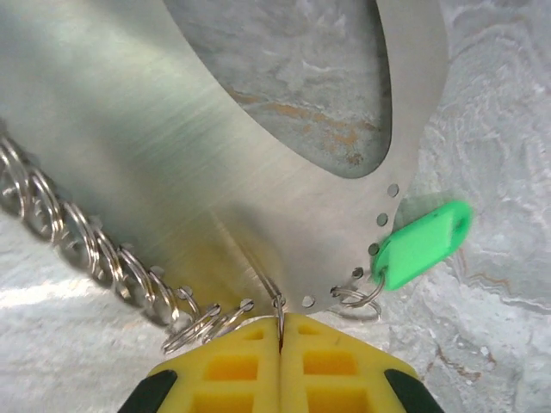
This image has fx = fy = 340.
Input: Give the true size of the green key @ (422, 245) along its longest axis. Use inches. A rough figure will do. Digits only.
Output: 2
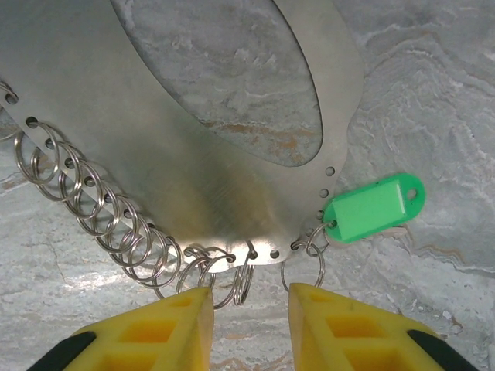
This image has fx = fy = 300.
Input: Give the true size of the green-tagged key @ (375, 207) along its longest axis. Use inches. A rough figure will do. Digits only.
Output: 2
